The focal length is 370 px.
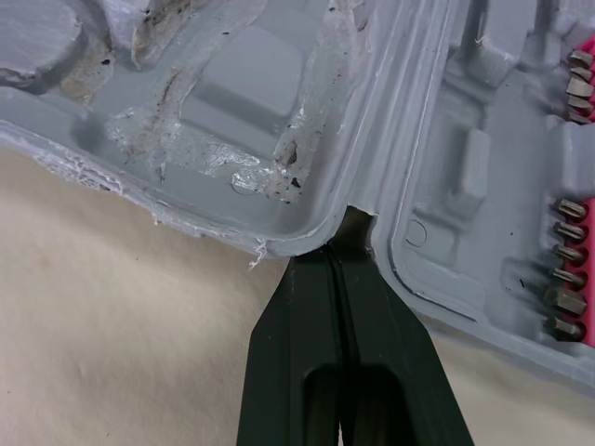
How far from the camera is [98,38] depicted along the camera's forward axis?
98 mm

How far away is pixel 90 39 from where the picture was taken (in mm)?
97

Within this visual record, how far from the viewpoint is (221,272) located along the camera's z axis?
0.105 metres

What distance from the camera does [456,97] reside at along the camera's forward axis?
5.05 inches

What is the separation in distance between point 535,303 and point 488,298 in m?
0.016

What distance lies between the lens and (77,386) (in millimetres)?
92

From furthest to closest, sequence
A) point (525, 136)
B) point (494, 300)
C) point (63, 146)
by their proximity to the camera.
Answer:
point (525, 136) → point (494, 300) → point (63, 146)

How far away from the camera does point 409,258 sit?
0.312 feet

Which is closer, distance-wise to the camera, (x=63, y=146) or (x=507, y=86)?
(x=63, y=146)

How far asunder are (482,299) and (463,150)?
5.3 cm

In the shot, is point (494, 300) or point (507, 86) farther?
point (507, 86)

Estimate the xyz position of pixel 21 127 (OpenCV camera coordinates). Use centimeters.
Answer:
(-6.3, -2.2, 8.4)

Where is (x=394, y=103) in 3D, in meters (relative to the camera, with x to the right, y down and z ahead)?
(0.028, -0.034, 0.103)

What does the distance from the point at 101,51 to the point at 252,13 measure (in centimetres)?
4.6

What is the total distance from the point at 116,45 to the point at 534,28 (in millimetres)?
145

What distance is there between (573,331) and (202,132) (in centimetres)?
12.2

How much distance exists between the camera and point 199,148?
0.346 feet

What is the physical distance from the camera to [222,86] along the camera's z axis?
110mm

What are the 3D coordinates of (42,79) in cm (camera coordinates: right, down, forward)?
(-6.3, -3.6, 9.1)

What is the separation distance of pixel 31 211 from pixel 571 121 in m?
0.185

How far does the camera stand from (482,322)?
9.4cm

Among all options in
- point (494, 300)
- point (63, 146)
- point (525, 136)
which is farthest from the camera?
point (525, 136)
